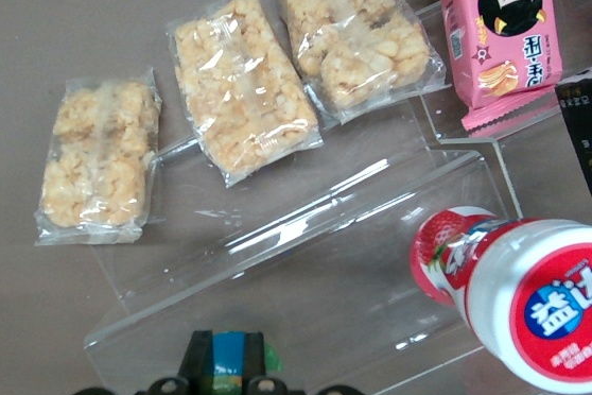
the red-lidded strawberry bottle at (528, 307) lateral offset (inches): right: 3.7
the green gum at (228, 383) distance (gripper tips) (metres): 0.023
